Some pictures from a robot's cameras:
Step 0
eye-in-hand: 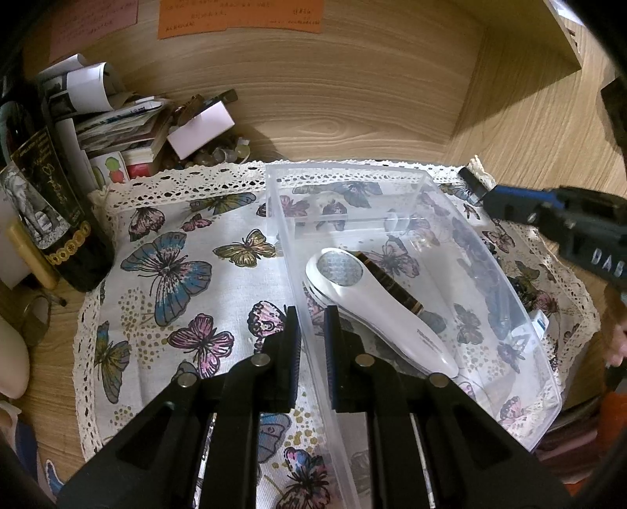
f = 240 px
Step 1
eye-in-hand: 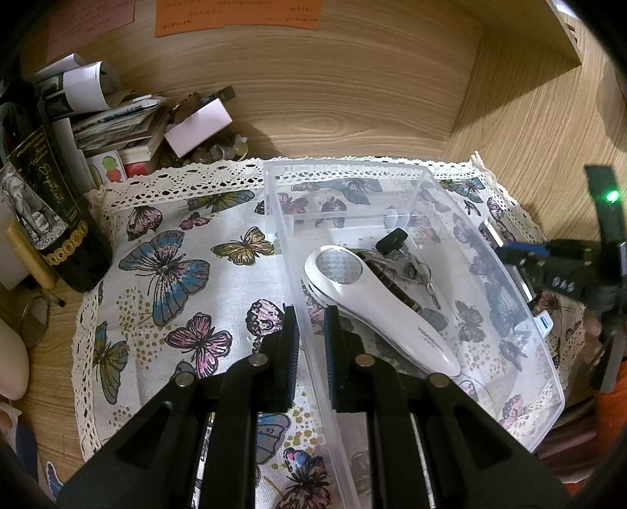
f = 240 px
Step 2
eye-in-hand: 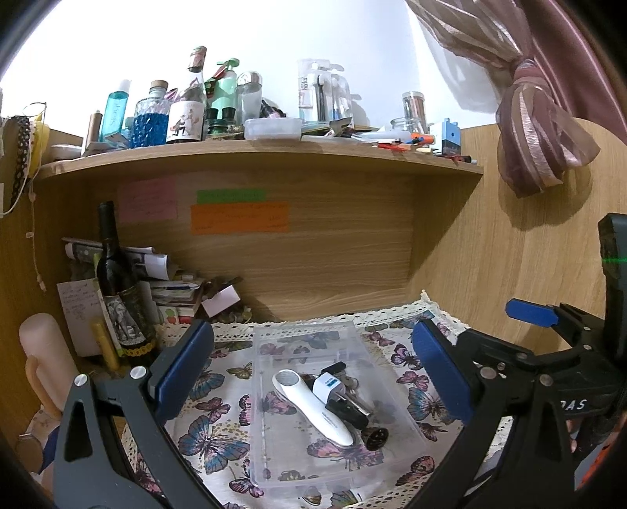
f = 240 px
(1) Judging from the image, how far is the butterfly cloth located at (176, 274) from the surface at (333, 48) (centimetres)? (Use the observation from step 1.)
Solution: That's roughly 33.8 cm.
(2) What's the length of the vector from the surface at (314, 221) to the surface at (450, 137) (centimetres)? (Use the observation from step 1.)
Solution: Best guess: 39.8 cm.
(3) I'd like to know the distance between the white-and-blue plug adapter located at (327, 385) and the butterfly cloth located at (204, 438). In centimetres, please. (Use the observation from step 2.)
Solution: It's about 17.6 cm.
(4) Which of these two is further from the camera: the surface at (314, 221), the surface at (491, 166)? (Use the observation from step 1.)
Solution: The surface at (491, 166) is farther.
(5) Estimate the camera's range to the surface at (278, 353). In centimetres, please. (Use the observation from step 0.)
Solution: Maybe 8.4 cm.
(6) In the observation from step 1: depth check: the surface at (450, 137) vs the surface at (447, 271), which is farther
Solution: Farther: the surface at (450, 137)
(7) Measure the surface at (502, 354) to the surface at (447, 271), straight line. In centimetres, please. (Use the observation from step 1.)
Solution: Estimated: 10.6 cm.
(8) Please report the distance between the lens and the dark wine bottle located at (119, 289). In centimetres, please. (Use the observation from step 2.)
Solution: I'd say 26.3 cm.
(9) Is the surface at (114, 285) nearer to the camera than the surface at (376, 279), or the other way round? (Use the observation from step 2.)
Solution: The surface at (114, 285) is nearer.
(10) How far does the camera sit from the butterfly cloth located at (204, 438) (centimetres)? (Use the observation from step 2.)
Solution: Close to 20.8 cm.
